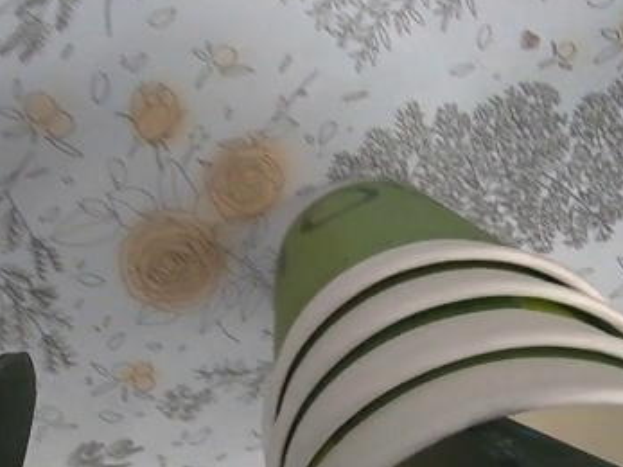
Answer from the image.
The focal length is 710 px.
depth at the spot at pixel [225, 139] (millimetres) = 246
the spot at pixel [297, 155] distance from viewpoint (millimetres) = 253
the spot at pixel [121, 146]–the spot at pixel [487, 18] distance (millimetres) = 129
the spot at pixel [121, 146] camera distance (millimetres) = 241
range to the spot at pixel [521, 60] (millimetres) = 254
Euclidean distance the spot at pixel [582, 223] to the spot at pixel [429, 90] (millimetres) = 82
